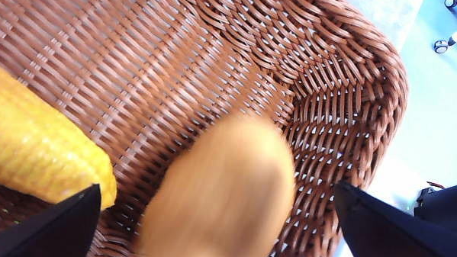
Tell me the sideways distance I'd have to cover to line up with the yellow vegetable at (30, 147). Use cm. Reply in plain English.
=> Measured left/right from the fingertips, the yellow vegetable at (30, 147) sits 10.2 cm left.
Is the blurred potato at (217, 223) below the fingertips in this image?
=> Yes.
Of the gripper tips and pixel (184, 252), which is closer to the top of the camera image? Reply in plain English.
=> The gripper tips are closer to the top edge than pixel (184, 252).
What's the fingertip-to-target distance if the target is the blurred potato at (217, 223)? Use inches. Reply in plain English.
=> From the end effector fingertips to the blurred potato at (217, 223) it is 3.4 in.
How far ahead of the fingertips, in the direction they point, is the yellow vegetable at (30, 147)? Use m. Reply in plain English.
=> Along the gripper's pointing direction, the yellow vegetable at (30, 147) lies ahead of the fingertips by 0.057 m.
